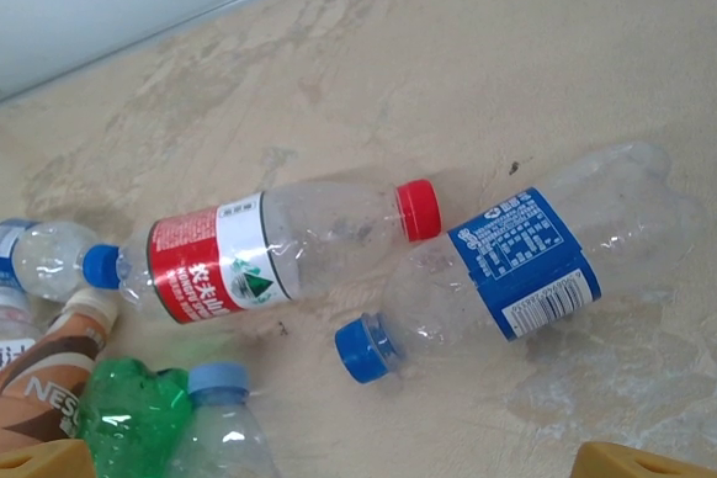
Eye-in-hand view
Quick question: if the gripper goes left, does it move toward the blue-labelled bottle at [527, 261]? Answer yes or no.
No.
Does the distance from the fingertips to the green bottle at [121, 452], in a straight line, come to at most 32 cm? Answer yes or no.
Yes.
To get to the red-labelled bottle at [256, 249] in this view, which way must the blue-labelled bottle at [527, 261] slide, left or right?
Left.
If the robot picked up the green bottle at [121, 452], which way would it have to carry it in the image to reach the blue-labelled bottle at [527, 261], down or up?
Up.
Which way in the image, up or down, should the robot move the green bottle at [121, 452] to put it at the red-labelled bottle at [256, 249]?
Up.
